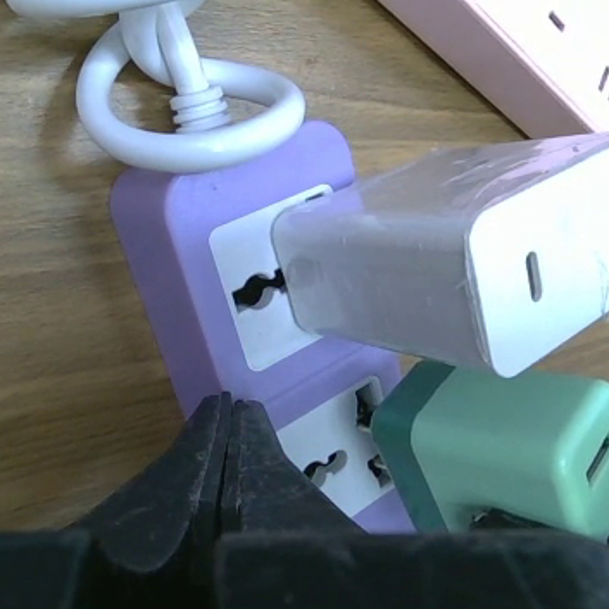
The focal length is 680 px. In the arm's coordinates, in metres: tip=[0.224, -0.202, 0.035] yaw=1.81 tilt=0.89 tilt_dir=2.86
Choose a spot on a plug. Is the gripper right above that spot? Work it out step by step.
Plug: pixel (533, 447)
Going straight down, the gripper lands at: (176, 385)
Gap right in the image ≈ 0.031 m
Gap up in the image ≈ 0.001 m
Image right, in the arm's axes = (cos(yaw), sin(yaw)) = (cos(1.81), sin(1.81)) = (-0.237, 0.972)
Image up, in the arm's axes = (-sin(yaw), cos(yaw)) = (-0.972, -0.237)
Move = gap right × image right + gap up × image up = 0.031 × (-0.237, 0.972) + 0.001 × (-0.972, -0.237) = (-0.008, 0.030) m
Goal = tip + move = (0.224, -0.202) + (-0.008, 0.030) = (0.216, -0.172) m
Distance to move = √((-0.008)² + 0.030²) = 0.031 m
Lined up (within 0.02 m)? 0.031 ≥ 0.02, so no
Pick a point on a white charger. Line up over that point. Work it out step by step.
White charger: pixel (475, 257)
Going straight down, the gripper lands at: (176, 385)
Gap right in the image ≈ 0.011 m
Gap up in the image ≈ 0.034 m
Image right, in the arm's axes = (cos(yaw), sin(yaw)) = (cos(1.81), sin(1.81)) = (-0.237, 0.972)
Image up, in the arm's axes = (-sin(yaw), cos(yaw)) = (-0.972, -0.237)
Move = gap right × image right + gap up × image up = 0.011 × (-0.237, 0.972) + 0.034 × (-0.972, -0.237) = (-0.036, 0.003) m
Goal = tip + move = (0.224, -0.202) + (-0.036, 0.003) = (0.188, -0.199) m
Distance to move = √((-0.036)² + 0.003²) = 0.036 m
Lined up before the move (within 0.02 m)? 0.036 ≥ 0.02, so no
